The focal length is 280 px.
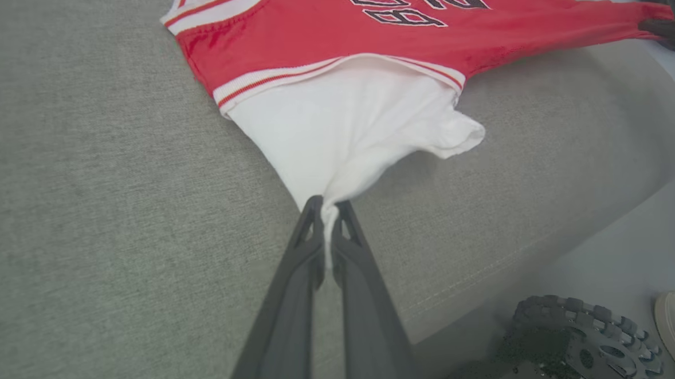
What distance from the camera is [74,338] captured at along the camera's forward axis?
0.129 metres

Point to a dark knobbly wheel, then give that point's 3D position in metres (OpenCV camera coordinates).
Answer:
(572, 341), at (0.339, 0.221, 0.390)

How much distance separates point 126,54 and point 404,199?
8.18 inches

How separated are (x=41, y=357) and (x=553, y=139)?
37.9cm

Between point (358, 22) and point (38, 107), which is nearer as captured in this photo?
point (38, 107)

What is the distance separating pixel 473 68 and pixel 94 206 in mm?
273

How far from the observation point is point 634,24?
0.258 metres

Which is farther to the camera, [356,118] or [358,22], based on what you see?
[358,22]

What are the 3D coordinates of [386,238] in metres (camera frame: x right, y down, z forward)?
(0.032, 0.031, 0.183)

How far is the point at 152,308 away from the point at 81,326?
0.103 ft

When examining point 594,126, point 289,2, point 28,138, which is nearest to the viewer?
point 28,138

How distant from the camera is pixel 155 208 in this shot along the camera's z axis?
0.152 metres

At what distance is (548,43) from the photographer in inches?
9.50

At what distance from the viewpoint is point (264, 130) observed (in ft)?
0.511

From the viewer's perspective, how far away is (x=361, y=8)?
0.785ft

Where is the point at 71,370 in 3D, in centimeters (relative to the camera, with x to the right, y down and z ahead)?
(-12.3, 8.4, 12.5)

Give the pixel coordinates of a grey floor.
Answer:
(605, 260)

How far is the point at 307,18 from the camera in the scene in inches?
8.59

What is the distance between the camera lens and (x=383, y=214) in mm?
185
